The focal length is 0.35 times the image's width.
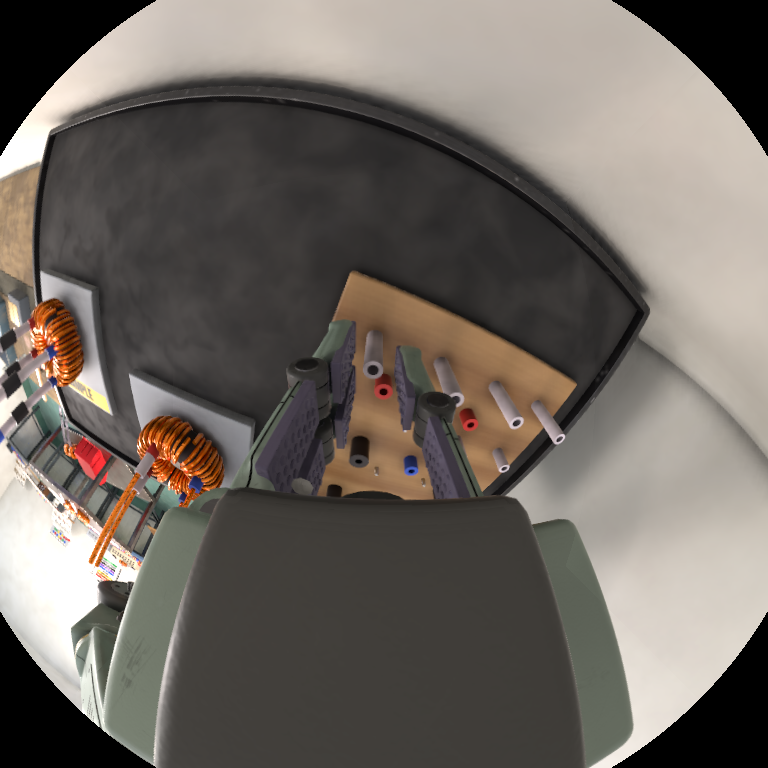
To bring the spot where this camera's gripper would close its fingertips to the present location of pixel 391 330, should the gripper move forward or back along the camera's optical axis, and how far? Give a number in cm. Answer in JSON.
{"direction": "forward", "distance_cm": 4.0}

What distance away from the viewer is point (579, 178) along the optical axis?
0.288 feet

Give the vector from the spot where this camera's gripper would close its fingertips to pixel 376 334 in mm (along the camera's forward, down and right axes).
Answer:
(33, -27, 0)

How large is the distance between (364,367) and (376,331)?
4.2cm

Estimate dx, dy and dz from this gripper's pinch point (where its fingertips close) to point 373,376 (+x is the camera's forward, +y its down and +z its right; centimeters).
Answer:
(0.7, 0.0, -0.1)

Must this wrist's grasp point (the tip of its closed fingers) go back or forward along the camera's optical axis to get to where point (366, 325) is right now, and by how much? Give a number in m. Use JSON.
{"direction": "forward", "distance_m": 0.038}

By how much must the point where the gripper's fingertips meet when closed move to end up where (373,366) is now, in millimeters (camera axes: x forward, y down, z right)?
(15, -5, -1)

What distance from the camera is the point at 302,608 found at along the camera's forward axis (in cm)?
1.4

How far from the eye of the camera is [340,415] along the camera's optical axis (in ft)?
0.36

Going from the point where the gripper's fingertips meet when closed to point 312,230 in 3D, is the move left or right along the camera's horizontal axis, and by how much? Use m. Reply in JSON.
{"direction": "left", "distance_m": 0.040}

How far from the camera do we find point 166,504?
2235mm

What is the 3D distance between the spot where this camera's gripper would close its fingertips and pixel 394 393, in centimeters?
6.9

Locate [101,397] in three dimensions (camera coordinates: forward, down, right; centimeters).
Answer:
(19.7, 1.6, -34.4)

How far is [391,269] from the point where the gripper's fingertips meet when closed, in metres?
0.07

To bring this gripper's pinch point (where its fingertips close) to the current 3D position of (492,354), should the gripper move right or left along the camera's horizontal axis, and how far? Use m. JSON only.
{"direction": "right", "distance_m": 0.082}

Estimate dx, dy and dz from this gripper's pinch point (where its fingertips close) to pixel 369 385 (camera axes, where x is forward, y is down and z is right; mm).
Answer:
(63, 5, -6)

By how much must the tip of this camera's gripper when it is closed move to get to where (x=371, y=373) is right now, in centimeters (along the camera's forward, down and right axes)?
(0.8, -0.1, -0.2)

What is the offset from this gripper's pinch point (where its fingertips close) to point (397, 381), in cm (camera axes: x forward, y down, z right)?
(-0.1, 0.3, 1.1)
